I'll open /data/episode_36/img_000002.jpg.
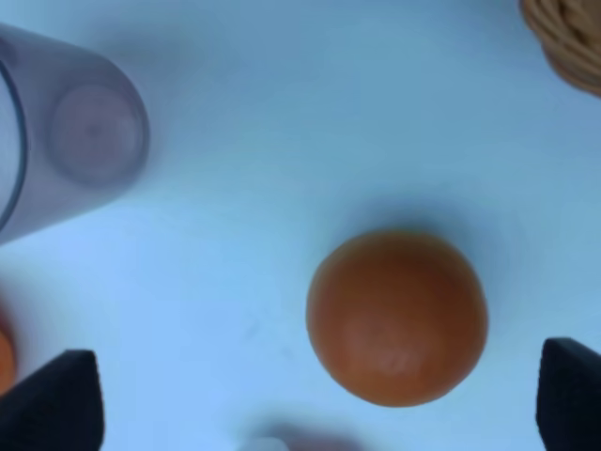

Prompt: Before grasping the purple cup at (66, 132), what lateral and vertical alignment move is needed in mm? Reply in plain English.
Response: The sideways and vertical offset from the gripper's axis to the purple cup at (66, 132) is 69 mm to the left and 39 mm up.

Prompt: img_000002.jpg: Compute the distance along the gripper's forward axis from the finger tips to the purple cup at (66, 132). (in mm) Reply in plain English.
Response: Counting only the direction the gripper points, the purple cup at (66, 132) is ahead of the jaw tips by 57 mm.

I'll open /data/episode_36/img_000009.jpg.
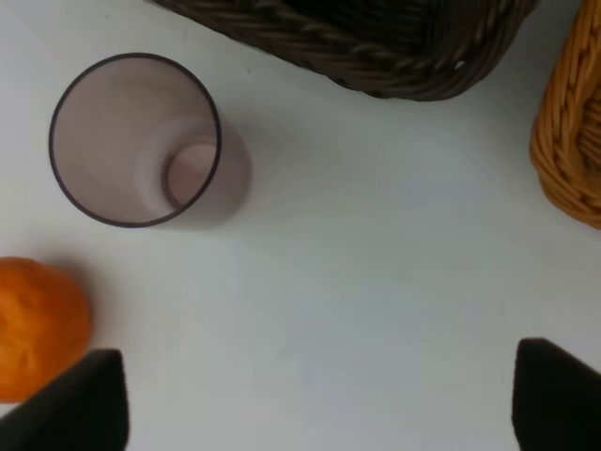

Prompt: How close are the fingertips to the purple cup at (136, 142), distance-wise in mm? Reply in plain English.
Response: The distance separating the purple cup at (136, 142) from the fingertips is 195 mm.

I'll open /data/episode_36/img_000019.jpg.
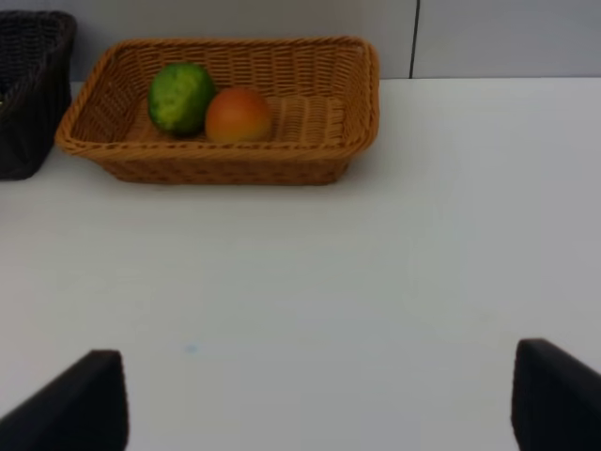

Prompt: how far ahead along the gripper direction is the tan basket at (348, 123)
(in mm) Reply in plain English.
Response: Along the gripper's pointing direction, the tan basket at (348, 123) lies ahead of the fingertips by 446 mm.

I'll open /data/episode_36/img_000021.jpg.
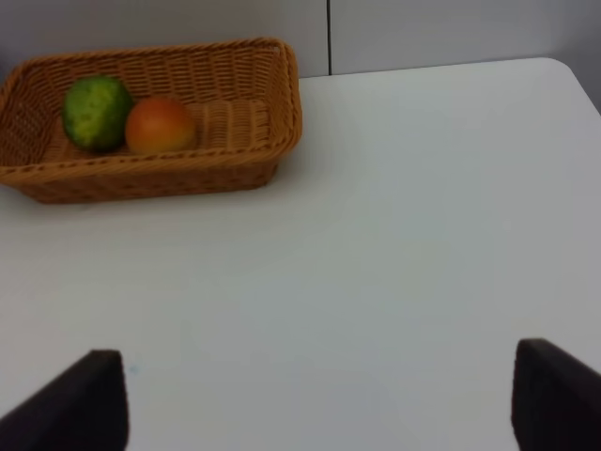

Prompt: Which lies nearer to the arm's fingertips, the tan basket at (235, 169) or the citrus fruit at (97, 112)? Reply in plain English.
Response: Between the tan basket at (235, 169) and the citrus fruit at (97, 112), my fingertips are closest to the tan basket.

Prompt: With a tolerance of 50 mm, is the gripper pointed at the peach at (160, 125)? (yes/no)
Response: No.

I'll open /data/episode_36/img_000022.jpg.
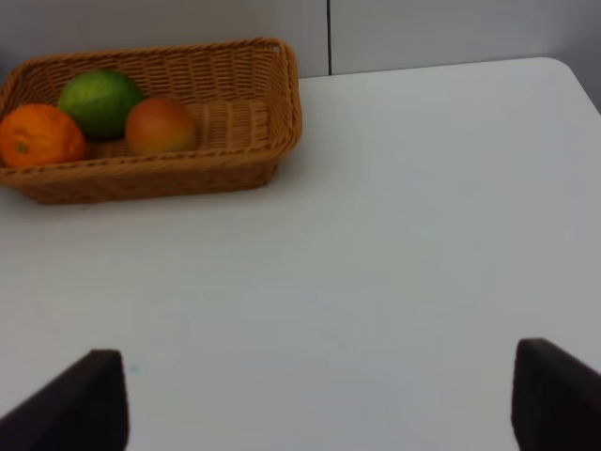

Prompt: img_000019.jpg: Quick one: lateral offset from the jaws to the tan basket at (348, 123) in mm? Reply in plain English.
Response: Laterally, the tan basket at (348, 123) lies away from the gripper tips by 44 mm to the right.

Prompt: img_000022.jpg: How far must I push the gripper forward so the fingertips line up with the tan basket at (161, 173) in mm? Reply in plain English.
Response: The along-axis distance from the fingertips to the tan basket at (161, 173) works out to 353 mm.

